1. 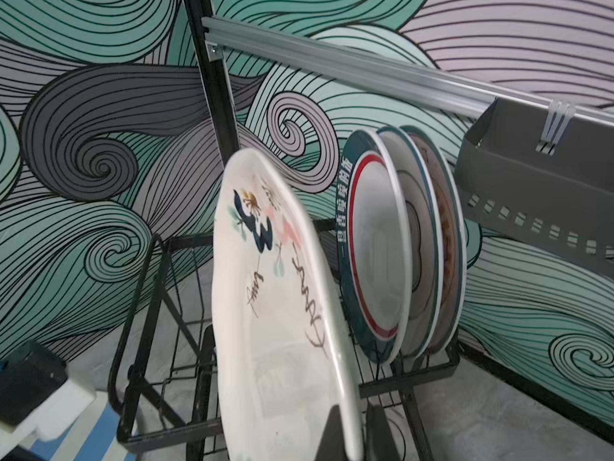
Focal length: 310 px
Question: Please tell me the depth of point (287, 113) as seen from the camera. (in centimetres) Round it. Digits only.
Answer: 56

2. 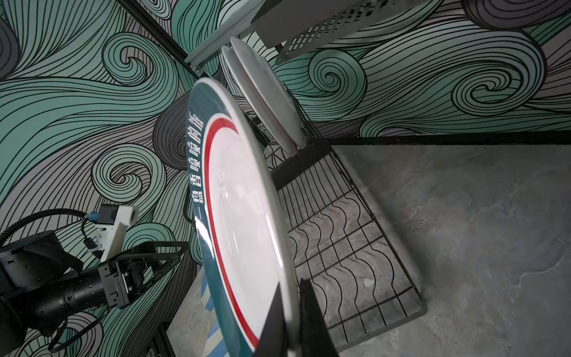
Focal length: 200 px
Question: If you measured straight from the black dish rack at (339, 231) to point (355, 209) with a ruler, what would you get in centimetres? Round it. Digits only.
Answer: 6

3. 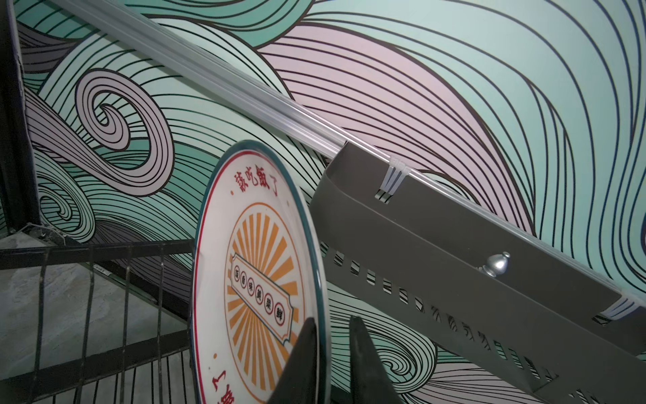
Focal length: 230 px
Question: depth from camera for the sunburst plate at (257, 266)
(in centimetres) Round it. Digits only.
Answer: 17

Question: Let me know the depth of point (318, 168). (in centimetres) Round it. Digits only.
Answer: 30

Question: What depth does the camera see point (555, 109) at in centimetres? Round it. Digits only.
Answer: 22

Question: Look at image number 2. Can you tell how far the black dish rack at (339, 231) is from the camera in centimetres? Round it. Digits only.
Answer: 46

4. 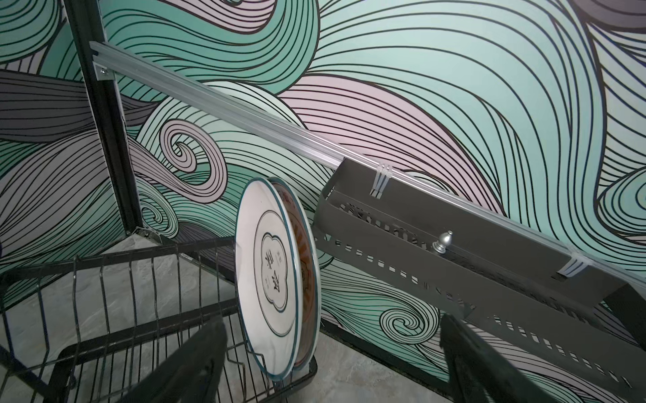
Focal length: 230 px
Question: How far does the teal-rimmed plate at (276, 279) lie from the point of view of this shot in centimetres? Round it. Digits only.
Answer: 26

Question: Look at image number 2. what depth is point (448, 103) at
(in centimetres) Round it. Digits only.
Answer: 40

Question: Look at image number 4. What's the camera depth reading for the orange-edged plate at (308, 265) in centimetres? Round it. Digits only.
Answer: 19

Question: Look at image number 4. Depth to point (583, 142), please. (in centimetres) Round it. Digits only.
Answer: 27

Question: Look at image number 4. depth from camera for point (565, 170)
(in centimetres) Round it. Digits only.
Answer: 28

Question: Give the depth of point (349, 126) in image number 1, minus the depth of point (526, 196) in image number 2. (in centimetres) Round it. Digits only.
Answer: 17

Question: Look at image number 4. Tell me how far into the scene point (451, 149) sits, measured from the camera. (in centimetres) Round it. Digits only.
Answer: 31

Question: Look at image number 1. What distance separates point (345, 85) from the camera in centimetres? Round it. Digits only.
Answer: 46

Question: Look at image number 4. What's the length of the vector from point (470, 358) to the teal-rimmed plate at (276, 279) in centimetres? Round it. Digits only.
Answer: 22

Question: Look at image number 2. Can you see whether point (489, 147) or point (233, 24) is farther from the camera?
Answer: point (233, 24)

